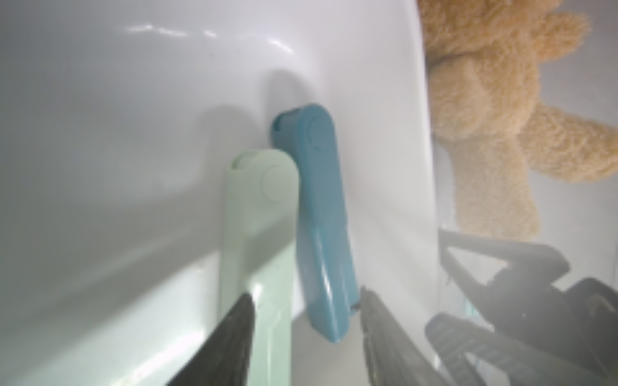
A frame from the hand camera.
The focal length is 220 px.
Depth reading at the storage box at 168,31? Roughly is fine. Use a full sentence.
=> The storage box at 168,31 has a depth from the camera of 3 inches.
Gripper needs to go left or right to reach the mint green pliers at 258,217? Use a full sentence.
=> The mint green pliers at 258,217 lie to the gripper's left.
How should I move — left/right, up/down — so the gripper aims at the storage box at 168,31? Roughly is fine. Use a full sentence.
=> The end effector points straight at the storage box at 168,31 after shifting 2 inches to the left and 4 inches up.
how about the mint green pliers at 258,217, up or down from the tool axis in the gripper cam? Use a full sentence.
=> To aim directly at the mint green pliers at 258,217, the end effector must shift, in its own camera frame, up.
